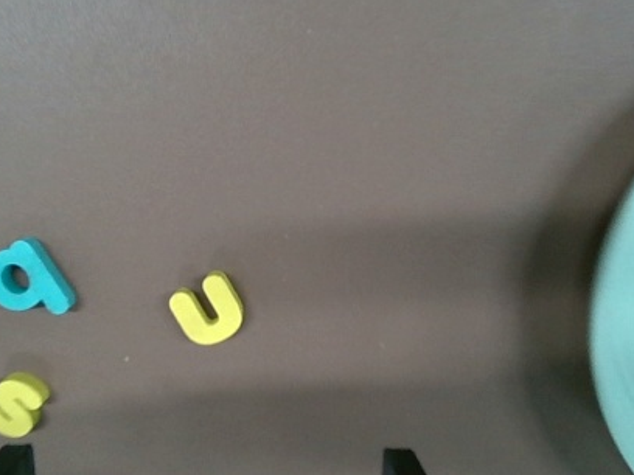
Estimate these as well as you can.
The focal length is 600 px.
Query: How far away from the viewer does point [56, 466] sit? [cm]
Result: 23.8 cm
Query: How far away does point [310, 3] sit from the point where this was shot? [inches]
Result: 8.3 in
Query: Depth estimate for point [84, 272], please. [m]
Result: 0.224 m
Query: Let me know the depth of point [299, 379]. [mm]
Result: 238 mm
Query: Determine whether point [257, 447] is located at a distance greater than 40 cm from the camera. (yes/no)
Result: no
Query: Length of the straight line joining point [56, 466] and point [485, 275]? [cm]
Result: 18.9 cm
